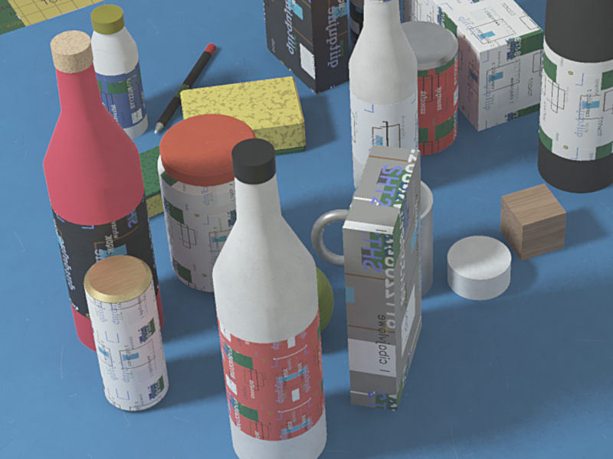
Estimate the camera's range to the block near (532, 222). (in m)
Looks like 1.51 m.

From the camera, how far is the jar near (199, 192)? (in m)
The jar near (199, 192) sits about 1.44 m away.

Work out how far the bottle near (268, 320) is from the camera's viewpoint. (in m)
I'd say 1.26 m.

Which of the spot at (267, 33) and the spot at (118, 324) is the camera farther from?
That would be the spot at (267, 33).

